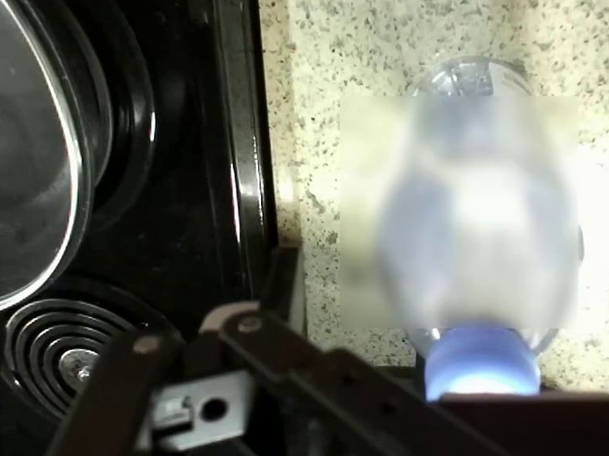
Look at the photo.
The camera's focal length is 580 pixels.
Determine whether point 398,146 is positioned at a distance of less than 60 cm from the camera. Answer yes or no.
Yes
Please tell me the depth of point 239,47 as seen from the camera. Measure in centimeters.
Approx. 34.9 cm
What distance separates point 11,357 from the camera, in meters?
Approx. 0.484 m
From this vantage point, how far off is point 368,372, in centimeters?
Approx. 9.3 cm
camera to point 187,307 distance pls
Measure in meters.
Approx. 0.432 m
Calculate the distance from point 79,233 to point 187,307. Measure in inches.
Approx. 5.0 in
